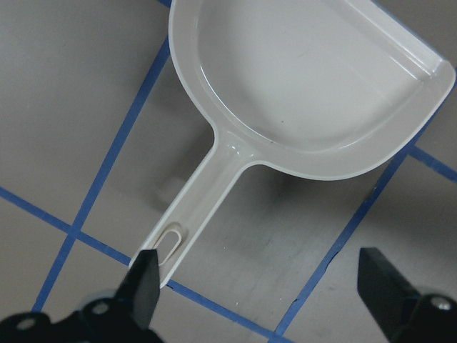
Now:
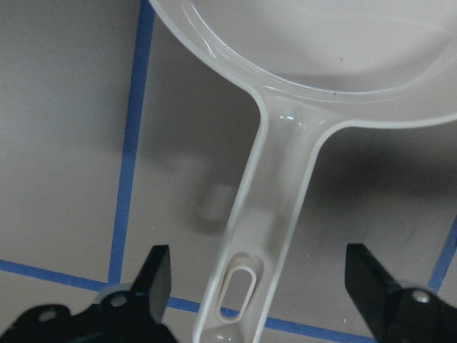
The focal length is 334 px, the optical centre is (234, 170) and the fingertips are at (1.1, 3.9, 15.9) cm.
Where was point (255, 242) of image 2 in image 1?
[187, 219]
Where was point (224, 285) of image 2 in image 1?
[160, 238]
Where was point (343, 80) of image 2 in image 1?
[279, 135]
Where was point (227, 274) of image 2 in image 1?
[164, 232]
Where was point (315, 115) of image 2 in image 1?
[248, 150]
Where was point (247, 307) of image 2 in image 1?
[170, 257]
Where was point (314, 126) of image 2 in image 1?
[246, 156]
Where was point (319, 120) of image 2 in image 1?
[250, 154]
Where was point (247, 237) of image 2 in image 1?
[182, 214]
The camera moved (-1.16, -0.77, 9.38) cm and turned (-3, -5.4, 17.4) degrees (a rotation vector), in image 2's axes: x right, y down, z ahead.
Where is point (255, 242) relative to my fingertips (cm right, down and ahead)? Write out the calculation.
Same point in image 1: (187, 219)
Lens distortion: small
Without the rotation = (187, 219) rotated by (3, 5.4, -17.4) degrees = (232, 208)
Shift in y = 208 - 242 = -34 px
Pixels from centre = 208 - 170 = 38 px
Depth = (focal length * move down - pixels from centre * move ahead) / shift = (334 * (-0.77) - 38 * 9.38) / (-34) = (-257.18 - 356.44) / (-34) = -613.62 / (-34) = 18.0 cm
Right of the camera = (x - centre x) * depth / focal length = (255 - 234) * 18.0 / 334 = 1.1 cm
Down from the camera = (y - centre y) * depth / focal length = (242 - 170) * 18.0 / 334 = 3.9 cm
From the fingertips = (right, down, depth) - fingertips = (1.1, 3.9, 18.0) - (1.1, 3.9, 15.9) = (0.0, 0.0, 2.1) cm
Is that point where the fingertips would close? no
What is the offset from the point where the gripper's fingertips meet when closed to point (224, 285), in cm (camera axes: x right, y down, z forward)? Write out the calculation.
Same point in image 1: (160, 238)
Lens distortion: small
Without the rotation = (160, 238) rotated by (3, 5.4, -17.4) degrees = (213, 233)
Shift in y = 233 - 285 = -52 px
Pixels from centre = 233 - 170 = 63 px
Depth = (focal length * move down - pixels from centre * move ahead) / shift = (334 * (-0.77) - 63 * 9.38) / (-52) = (-257.18 - 590.94) / (-52) = -848.12 / (-52) = 16.3 cm
Right of the camera = (x - centre x) * depth / focal length = (224 - 234) * 16.3 / 334 = -0.5 cm
Down from the camera = (y - centre y) * depth / focal length = (285 - 170) * 16.3 / 334 = 5.6 cm
From the fingertips = (right, down, depth) - fingertips = (-0.5, 5.6, 16.3) - (1.1, 3.9, 15.9) = (-1.6, 1.7, 0.4) cm
Is that point where the fingertips would close? maybe
